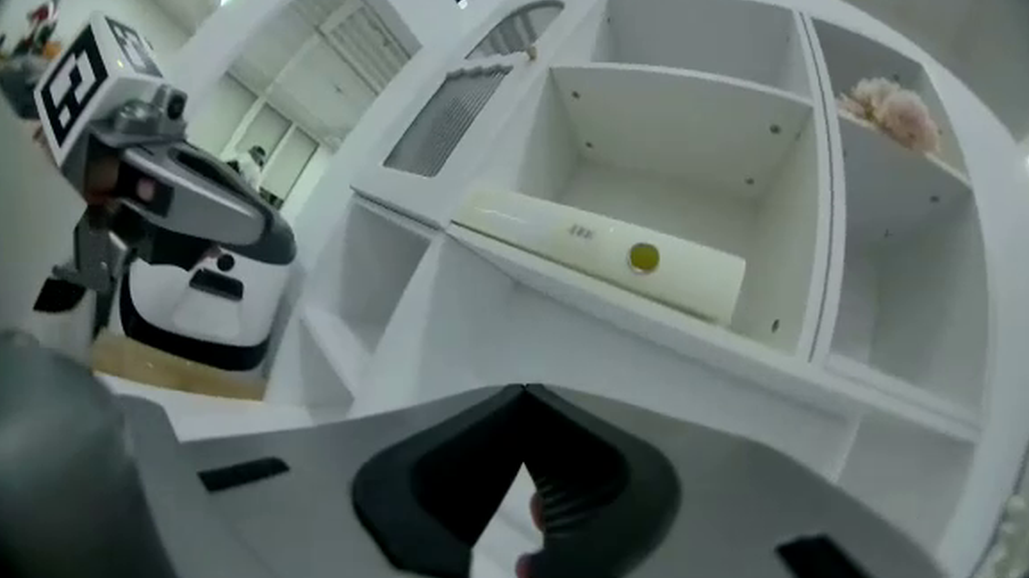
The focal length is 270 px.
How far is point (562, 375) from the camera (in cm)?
44.7
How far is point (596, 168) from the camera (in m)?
0.55
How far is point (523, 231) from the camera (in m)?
0.28
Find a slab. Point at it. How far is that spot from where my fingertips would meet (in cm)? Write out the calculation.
Where the fingertips would meet: pixel (504, 383), depth ≈ 10.7 cm
Slab: pixel (617, 252), depth ≈ 23.1 cm
Ahead = object depth − fingertip depth = 23.1 − 10.7 = 12.4 cm
Right of the fingertips ≈ 9.3 cm
Down from the fingertips ≈ -5.7 cm
Straight-line distance = √(ahead² + right² + down²) = √(12.4² + 9.3² + (-5.7)²) = 16.5 cm
